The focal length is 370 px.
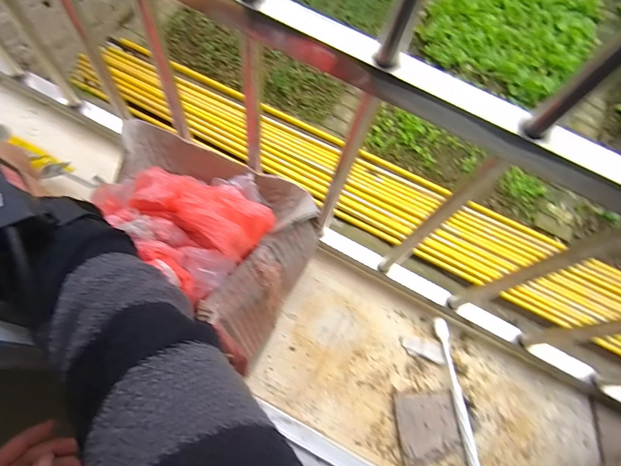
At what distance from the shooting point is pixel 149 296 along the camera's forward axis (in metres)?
0.22

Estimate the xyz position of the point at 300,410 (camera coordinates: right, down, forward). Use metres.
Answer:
(-0.012, 0.201, 0.416)

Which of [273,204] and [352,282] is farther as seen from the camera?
[352,282]

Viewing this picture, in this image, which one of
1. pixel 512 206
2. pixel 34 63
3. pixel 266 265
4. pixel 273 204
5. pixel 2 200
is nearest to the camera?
pixel 2 200

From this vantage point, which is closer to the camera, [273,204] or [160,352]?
[160,352]

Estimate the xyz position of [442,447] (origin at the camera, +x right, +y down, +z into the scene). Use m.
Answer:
(0.150, 0.244, 0.420)

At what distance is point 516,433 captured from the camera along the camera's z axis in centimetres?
45.4

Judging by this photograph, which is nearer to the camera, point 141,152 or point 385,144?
point 141,152

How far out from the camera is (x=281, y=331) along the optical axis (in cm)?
45.6

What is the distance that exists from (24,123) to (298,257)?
1.502 feet

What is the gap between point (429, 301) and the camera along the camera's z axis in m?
0.51

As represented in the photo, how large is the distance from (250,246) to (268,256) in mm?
26

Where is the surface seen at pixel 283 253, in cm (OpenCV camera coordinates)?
(-3.1, 2.3, 40.5)

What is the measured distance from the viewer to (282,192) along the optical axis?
42.1cm

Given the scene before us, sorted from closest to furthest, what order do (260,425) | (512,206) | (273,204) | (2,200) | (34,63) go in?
(260,425) → (2,200) → (273,204) → (34,63) → (512,206)

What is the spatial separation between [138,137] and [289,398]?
0.34m

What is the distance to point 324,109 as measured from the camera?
2.66 meters

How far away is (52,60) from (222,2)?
24.5 centimetres

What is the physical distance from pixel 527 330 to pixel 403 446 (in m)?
0.22

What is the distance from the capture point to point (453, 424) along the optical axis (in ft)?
1.43

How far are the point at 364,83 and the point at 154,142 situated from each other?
0.822 ft

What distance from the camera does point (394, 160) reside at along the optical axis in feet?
8.17

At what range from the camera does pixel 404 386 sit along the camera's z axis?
452 millimetres
